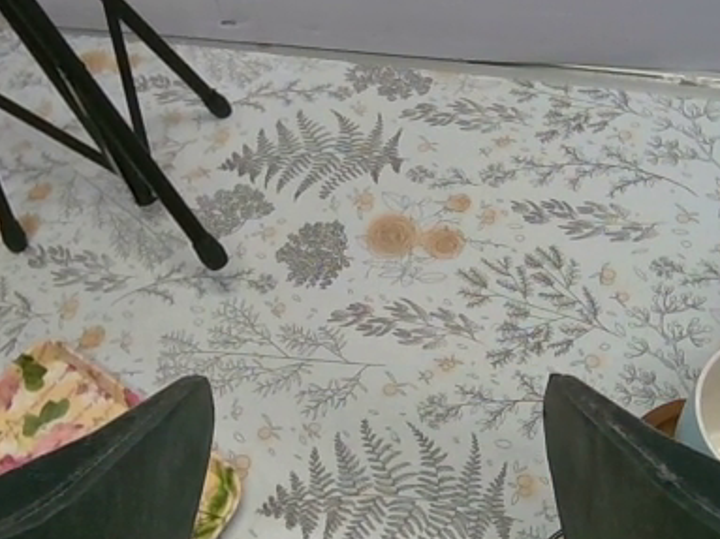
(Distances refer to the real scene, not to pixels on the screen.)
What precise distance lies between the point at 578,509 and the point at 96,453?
0.078 m

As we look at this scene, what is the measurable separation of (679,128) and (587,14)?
0.402 ft

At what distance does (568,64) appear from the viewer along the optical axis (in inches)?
25.59

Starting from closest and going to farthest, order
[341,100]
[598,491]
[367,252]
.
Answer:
[598,491] → [367,252] → [341,100]

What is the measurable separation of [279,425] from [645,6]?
1.415 feet

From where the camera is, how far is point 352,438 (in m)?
0.479

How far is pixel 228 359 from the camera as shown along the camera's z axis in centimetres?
52.8

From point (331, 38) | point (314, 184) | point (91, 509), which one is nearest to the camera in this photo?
point (91, 509)

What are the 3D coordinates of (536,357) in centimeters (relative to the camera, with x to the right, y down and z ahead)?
(11.8, 5.9, 48.7)

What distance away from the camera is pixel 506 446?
1.500 feet

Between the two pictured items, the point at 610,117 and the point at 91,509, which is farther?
the point at 610,117

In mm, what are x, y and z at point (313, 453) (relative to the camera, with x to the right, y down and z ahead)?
(-30, 120, 478)

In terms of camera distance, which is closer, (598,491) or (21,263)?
(598,491)

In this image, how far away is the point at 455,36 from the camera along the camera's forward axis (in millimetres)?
665

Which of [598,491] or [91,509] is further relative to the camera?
[598,491]

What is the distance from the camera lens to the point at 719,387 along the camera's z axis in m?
0.367

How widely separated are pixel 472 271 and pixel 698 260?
0.514ft

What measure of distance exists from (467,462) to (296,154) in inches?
11.90

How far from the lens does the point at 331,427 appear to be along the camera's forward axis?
1.593 ft

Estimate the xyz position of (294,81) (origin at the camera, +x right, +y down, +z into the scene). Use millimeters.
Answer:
(-59, -170, 680)

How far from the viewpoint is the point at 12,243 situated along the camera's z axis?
2.003 feet

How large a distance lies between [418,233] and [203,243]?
15.8cm

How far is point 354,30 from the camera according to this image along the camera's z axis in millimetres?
697
